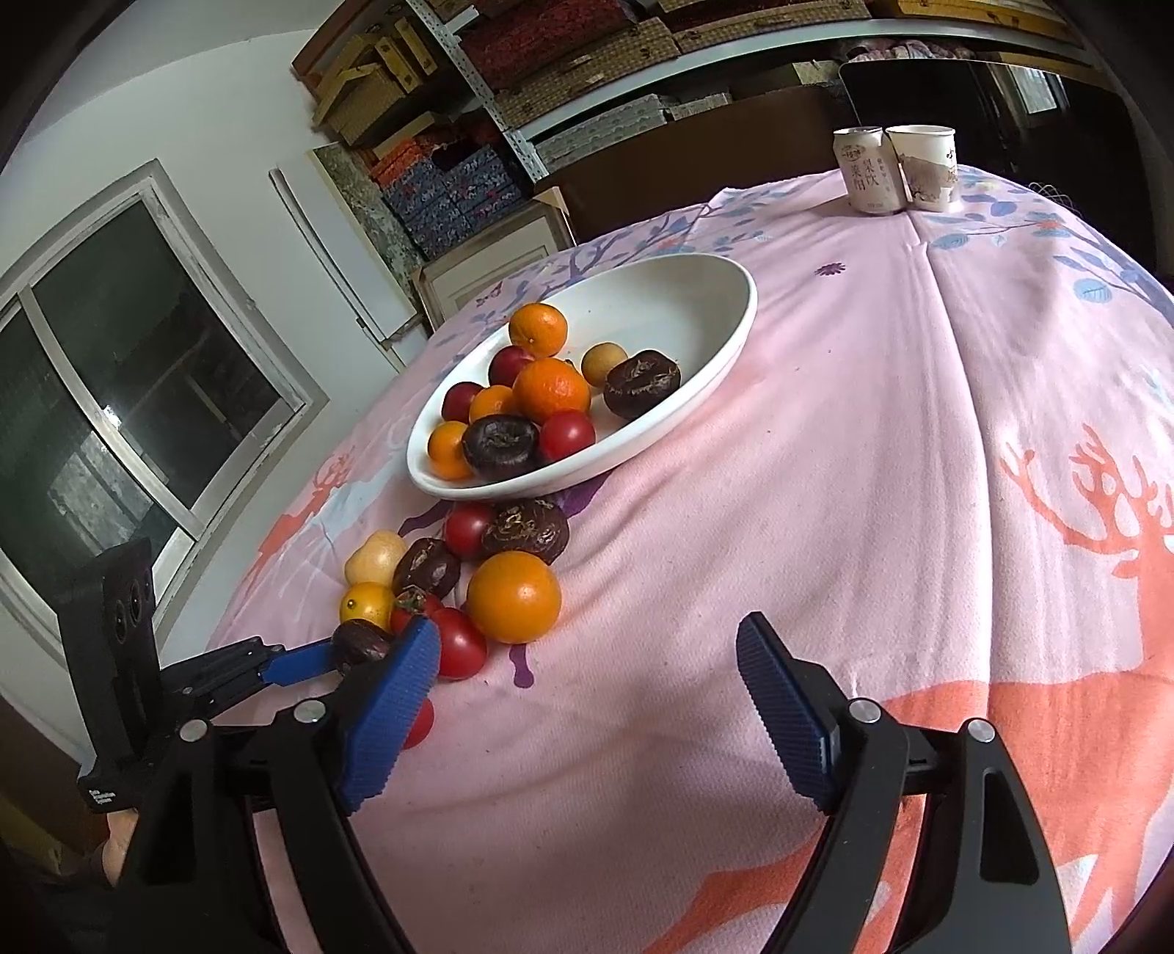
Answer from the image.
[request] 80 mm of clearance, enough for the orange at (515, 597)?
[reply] yes
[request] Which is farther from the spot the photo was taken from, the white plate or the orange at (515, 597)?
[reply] The white plate is further.
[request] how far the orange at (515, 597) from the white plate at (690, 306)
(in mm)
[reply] Around 242 mm, point to point.
